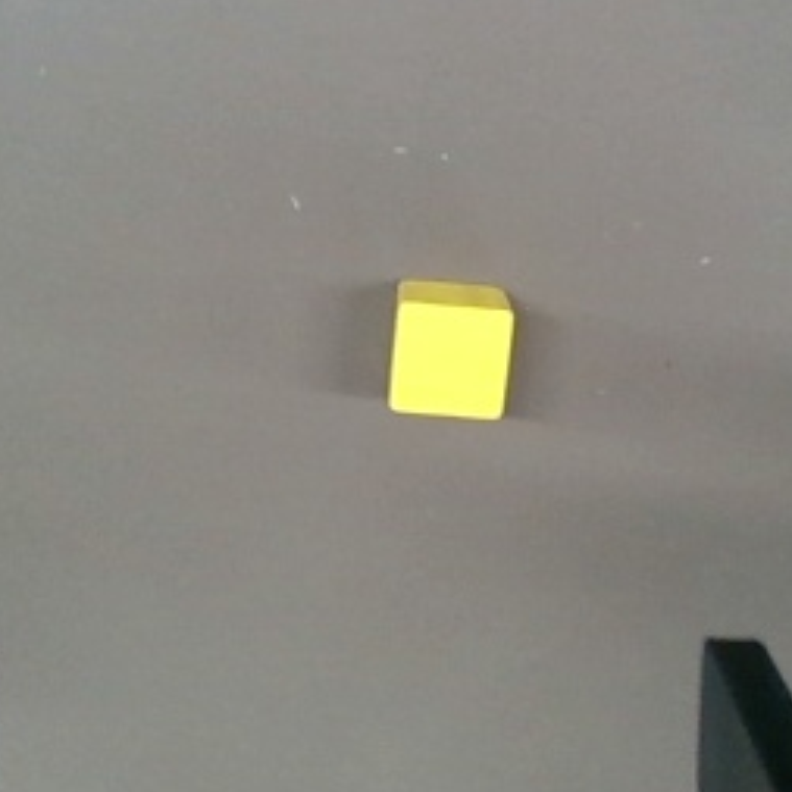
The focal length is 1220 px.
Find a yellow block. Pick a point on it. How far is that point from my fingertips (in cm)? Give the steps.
Where the fingertips would meet: at (356, 668), depth ~ 16.4 cm
Yellow block: at (452, 330), depth ~ 52.2 cm
Ahead = object depth - fingertip depth = 52.2 - 16.4 = 35.8 cm
Right of the fingertips ~ 1.7 cm
Down from the fingertips ~ -1.6 cm
Total distance = sqrt(ahead**2 + right**2 + down**2) = sqrt(35.8**2 + 1.7**2 + (-1.6)**2) = 35.9 cm
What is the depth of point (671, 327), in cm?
57.3
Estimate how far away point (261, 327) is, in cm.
57.2
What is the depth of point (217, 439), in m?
0.58
